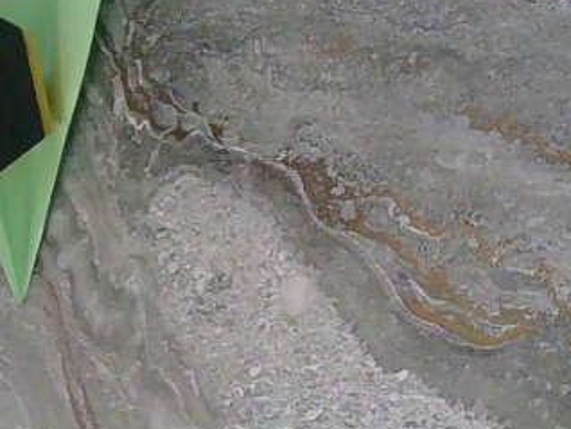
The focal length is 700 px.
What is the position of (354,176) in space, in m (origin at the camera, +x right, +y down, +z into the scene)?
(0.020, -0.011, 0.201)

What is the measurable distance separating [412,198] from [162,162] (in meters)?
0.091

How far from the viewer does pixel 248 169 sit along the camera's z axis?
22.1 centimetres

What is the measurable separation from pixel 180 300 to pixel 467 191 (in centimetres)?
9.9

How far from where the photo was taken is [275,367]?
206mm

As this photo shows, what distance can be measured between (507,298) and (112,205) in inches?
5.53

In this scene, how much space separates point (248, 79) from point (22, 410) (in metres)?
0.146

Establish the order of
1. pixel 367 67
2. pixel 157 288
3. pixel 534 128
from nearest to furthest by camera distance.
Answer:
pixel 534 128
pixel 367 67
pixel 157 288

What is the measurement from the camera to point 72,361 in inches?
9.78

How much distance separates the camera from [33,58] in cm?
23.7

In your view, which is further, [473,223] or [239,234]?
[239,234]

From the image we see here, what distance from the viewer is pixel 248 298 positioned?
21.4 cm

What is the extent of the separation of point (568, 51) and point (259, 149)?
0.094 meters

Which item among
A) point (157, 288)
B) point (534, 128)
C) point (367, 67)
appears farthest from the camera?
point (157, 288)

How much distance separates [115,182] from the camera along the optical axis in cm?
24.9

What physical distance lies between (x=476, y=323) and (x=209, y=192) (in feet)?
0.314

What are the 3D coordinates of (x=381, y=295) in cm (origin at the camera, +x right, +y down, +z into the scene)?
(2.6, 2.2, 19.2)

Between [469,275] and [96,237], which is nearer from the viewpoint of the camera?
[469,275]

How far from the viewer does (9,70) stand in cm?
22.6

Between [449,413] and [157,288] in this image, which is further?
[157,288]

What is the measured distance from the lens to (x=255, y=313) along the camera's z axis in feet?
0.696

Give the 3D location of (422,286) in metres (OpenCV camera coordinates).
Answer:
(0.037, 0.019, 0.186)

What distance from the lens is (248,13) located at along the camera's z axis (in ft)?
0.751
